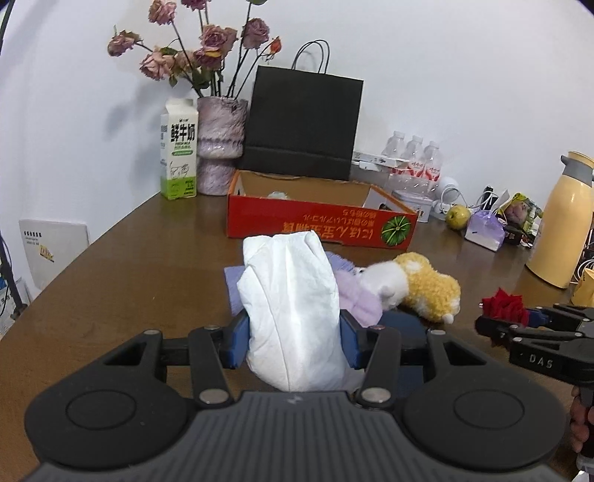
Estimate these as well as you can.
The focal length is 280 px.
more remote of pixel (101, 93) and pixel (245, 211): pixel (101, 93)
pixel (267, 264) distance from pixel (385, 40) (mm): 778
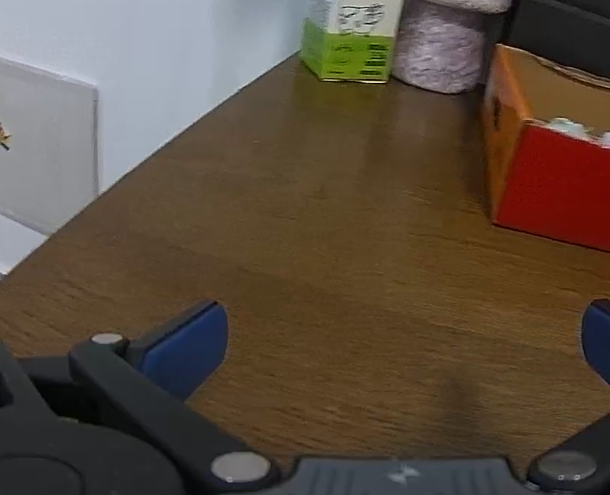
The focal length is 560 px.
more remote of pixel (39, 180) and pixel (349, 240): pixel (39, 180)
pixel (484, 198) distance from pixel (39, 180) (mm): 841
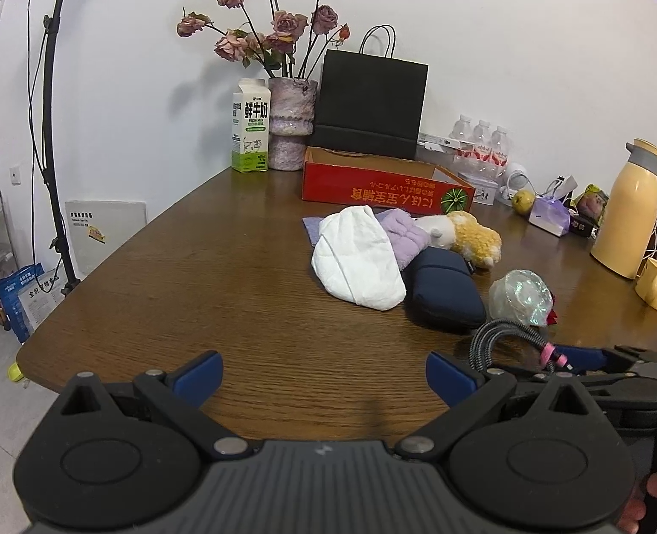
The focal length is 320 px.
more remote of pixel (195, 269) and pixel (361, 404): pixel (195, 269)
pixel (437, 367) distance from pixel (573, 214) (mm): 931
